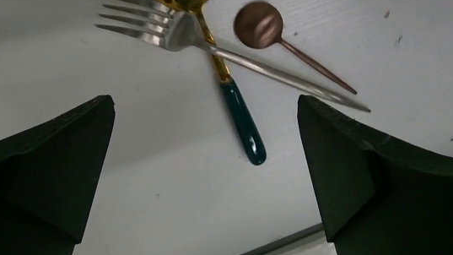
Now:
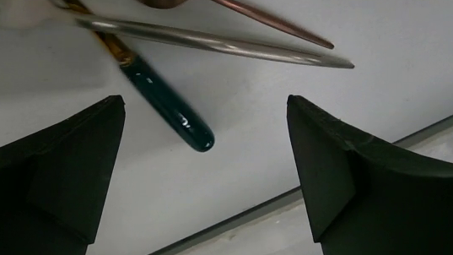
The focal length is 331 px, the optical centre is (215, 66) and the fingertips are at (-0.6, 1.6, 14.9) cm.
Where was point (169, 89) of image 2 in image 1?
[245, 108]
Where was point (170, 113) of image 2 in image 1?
[243, 129]
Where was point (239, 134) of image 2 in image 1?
[283, 158]
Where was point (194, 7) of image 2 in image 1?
[274, 50]
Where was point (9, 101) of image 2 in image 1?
[141, 102]
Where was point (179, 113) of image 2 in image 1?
[248, 131]
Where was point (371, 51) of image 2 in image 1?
[383, 100]
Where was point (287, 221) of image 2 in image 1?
out of view
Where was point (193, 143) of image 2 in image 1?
[252, 157]
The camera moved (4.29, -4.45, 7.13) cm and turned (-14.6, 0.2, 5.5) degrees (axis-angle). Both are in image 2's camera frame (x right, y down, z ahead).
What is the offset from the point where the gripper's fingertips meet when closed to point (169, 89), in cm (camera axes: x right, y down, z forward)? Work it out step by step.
Match in image 1: (245, 108)
Lens distortion: small
With the camera's turn undone = (245, 108) rotated by (14.6, -0.2, -5.5) degrees = (244, 20)
Parallax in x = 244 - 169 = 75 px
Pixels from centre = 244 - 215 = 29 px
Depth = (focal length * move right - pixels from centre * move ahead) / parallax = (331 * 4.29 - 29 * 7.13) / 75 = (1419.99 - 206.77) / 75 = 1213.22 / 75 = 16.2 cm
Right of the camera = (x - centre x) * depth / focal length = (169 - 215) * 16.2 / 331 = -2.3 cm
Down from the camera = (y - centre y) * depth / focal length = (89 - 66) * 16.2 / 331 = 1.1 cm
Offset = (right, down, depth) - fingertips = (-2.3, 1.1, 16.2) - (-0.6, 1.6, 14.9) = (-1.7, -0.5, 1.3) cm
If I closed now, would that point be between the fingertips? maybe
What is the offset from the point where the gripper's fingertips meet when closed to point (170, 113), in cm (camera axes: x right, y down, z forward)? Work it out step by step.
Match in image 1: (243, 129)
Lens distortion: small
With the camera's turn undone = (243, 129) rotated by (14.6, -0.2, -5.5) degrees = (243, 41)
Parallax in x = 243 - 170 = 73 px
Pixels from centre = 243 - 215 = 28 px
Depth = (focal length * move right - pixels from centre * move ahead) / parallax = (331 * 4.29 - 28 * 7.13) / 73 = (1419.99 - 199.64) / 73 = 1220.35 / 73 = 16.7 cm
Right of the camera = (x - centre x) * depth / focal length = (170 - 215) * 16.7 / 331 = -2.3 cm
Down from the camera = (y - centre y) * depth / focal length = (113 - 66) * 16.7 / 331 = 2.4 cm
Offset = (right, down, depth) - fingertips = (-2.3, 2.4, 16.7) - (-0.6, 1.6, 14.9) = (-1.7, 0.8, 1.8) cm
If I closed now, would that point be between the fingertips? no
